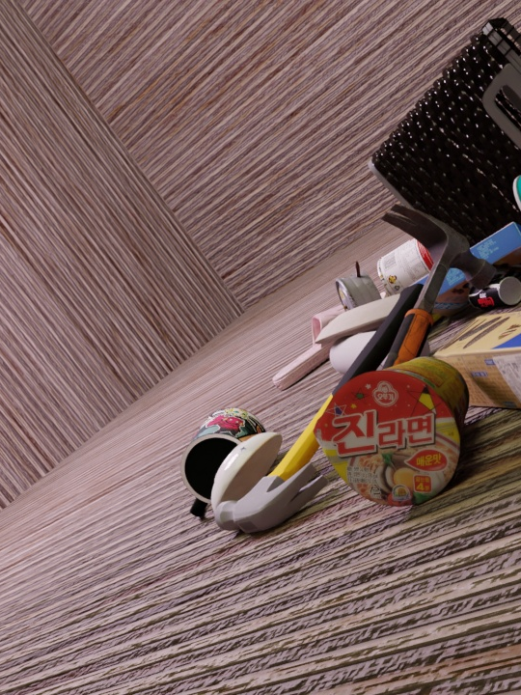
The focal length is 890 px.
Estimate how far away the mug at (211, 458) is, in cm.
99.9
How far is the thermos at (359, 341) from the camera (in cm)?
105.1
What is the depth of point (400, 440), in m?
0.618
